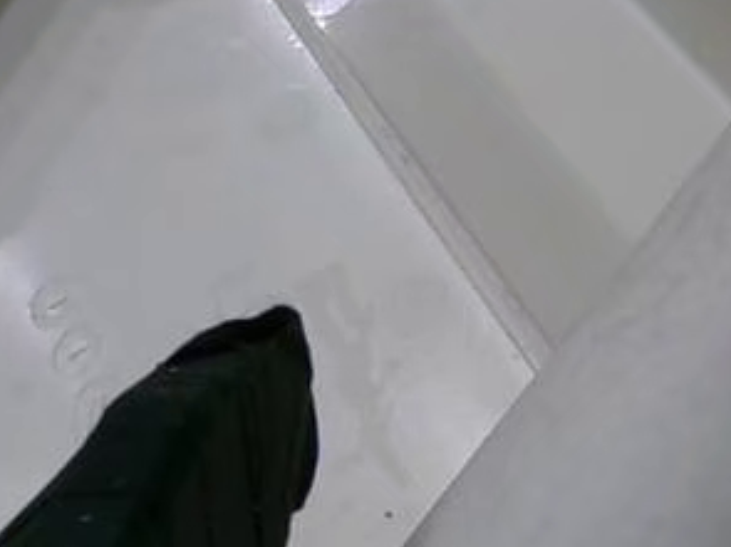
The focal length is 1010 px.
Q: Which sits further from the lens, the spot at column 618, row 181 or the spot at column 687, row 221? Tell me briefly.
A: It's the spot at column 618, row 181.
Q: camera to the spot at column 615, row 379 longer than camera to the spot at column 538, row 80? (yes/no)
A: No
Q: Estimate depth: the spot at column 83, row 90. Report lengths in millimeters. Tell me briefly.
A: Depth: 189 millimeters.
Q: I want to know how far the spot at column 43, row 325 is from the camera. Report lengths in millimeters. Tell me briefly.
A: Approximately 170 millimeters.
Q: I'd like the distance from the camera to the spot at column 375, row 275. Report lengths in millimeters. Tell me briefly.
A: Around 149 millimeters.
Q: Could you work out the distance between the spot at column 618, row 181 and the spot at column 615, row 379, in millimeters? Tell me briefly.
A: Looks like 62 millimeters.
